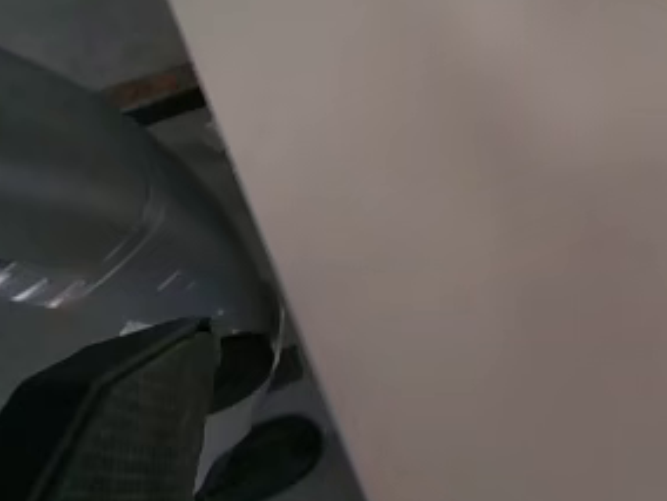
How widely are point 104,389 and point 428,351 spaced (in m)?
0.091

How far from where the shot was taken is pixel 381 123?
0.603ft

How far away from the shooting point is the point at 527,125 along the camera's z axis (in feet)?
0.589

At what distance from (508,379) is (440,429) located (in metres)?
0.015

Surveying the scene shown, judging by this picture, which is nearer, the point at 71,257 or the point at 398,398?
the point at 398,398

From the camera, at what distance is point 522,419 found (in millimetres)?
154

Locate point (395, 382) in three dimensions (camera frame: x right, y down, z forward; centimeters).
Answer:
(1.1, 2.3, 16.1)

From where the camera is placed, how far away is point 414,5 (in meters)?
0.196

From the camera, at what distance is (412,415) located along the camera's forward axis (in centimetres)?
15.8

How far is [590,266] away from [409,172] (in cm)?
3.9

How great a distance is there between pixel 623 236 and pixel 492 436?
0.045m

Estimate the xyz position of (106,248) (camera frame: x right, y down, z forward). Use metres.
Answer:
(-0.118, -0.001, 0.510)

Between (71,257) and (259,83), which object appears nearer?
(259,83)

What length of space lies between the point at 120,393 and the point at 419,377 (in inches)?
3.42

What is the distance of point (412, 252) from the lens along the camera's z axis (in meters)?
0.171

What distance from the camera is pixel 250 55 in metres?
0.195

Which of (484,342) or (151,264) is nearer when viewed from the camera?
(484,342)

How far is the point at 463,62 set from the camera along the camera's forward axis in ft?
0.616

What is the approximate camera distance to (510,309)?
0.163 metres

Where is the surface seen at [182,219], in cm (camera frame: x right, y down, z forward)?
(-8.5, -1.8, 54.8)

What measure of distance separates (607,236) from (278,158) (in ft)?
0.213
